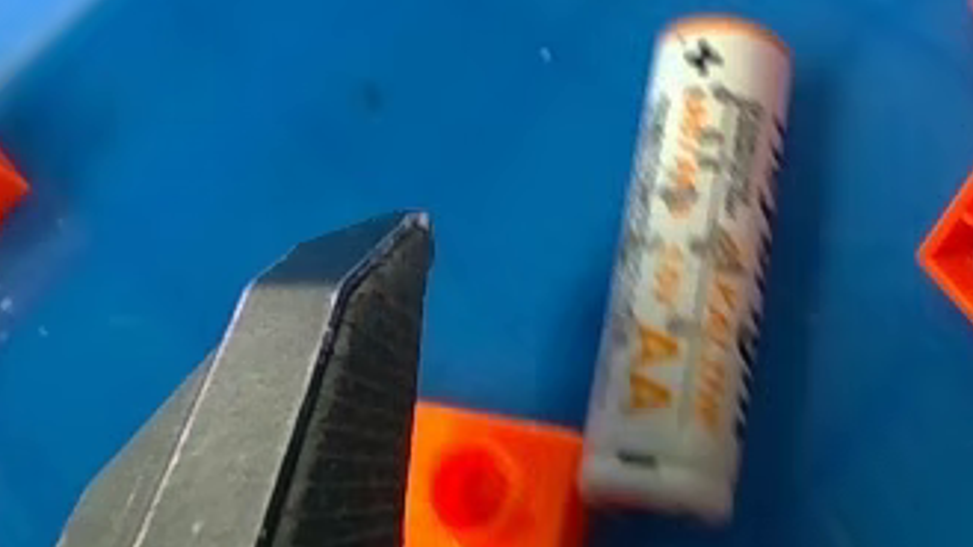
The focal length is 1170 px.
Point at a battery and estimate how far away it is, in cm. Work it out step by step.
Location: (702, 193)
Edge pixels: (620, 255), (764, 275)
Size in pixels = sqrt((764 - 620)^2 + (275 - 255)^2) = 145 px
Physical size: about 1.4 cm
Distance = focal length * physical size / size in pixels = 1170 * 1.4 / 145 = 11.3 cm
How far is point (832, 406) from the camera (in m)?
0.109
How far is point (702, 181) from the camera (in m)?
0.111
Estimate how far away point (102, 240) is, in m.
0.141
